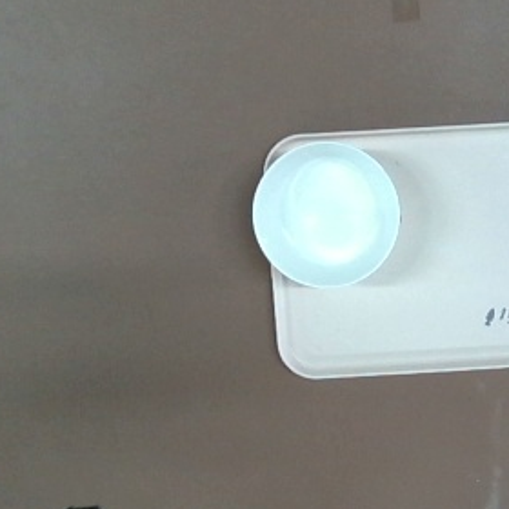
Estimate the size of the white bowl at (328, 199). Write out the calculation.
Actual size ≈ 12.0 cm
Edges: (253, 214), (399, 214)
Size in pixels = 399 - 253 = 146 px
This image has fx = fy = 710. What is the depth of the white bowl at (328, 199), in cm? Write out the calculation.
Distance = focal length × actual size / size in pixels = 710 × 12.0 / 146 = 58.4 cm
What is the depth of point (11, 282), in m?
0.633
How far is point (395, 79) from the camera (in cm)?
60.9
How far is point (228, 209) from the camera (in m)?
0.625
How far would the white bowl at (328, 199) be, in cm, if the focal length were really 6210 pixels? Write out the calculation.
Distance = focal length × actual size / size in pixels = 6210 × 12.0 / 146 = 510.4 cm
